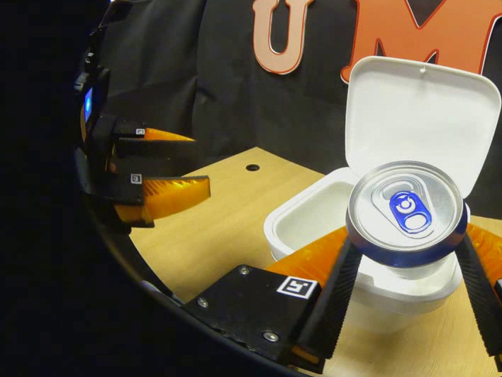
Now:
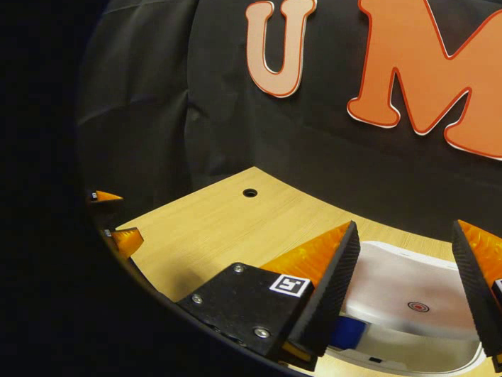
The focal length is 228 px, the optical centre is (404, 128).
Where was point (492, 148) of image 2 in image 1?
hidden
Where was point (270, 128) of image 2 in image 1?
[273, 105]
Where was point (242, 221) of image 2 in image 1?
[245, 191]
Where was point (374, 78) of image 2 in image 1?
[361, 48]
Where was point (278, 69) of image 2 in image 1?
[282, 50]
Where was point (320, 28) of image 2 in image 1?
[318, 13]
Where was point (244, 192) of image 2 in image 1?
[247, 167]
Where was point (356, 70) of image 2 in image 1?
[347, 44]
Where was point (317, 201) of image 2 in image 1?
[314, 172]
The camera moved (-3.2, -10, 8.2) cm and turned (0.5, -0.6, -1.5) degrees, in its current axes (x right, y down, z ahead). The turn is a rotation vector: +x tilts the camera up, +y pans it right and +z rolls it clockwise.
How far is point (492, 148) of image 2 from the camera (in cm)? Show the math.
In image 1: hidden, so can't triangulate
Estimated depth ≈ 39.2 cm
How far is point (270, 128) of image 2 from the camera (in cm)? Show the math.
In image 1: (273, 105)
Lens distortion: too large to triangulate
Estimated depth ≈ 63.2 cm
